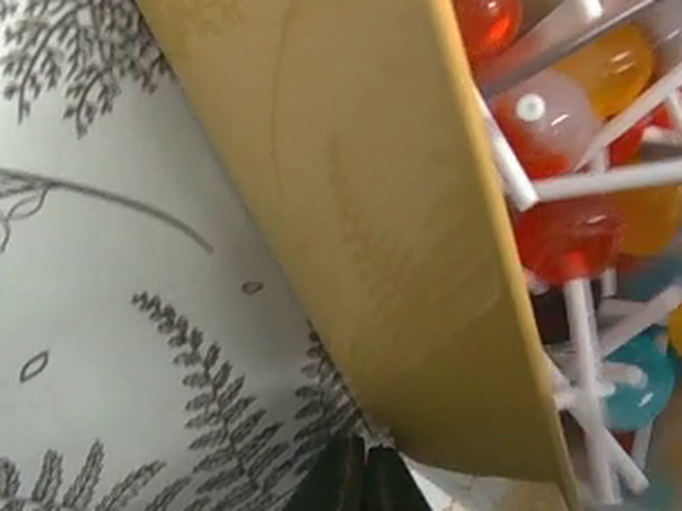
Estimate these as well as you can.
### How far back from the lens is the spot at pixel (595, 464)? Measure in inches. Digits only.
5.1

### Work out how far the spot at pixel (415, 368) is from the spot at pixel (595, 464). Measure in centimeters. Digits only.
4.1

